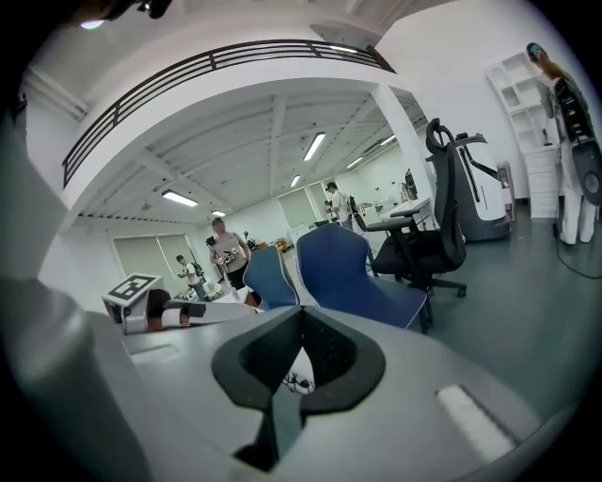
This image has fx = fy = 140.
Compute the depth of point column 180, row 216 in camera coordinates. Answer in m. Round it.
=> 3.7 m.
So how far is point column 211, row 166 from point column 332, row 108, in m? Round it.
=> 2.6 m.
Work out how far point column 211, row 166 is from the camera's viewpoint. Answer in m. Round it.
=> 2.3 m.
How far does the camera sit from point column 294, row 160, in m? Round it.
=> 4.0 m.
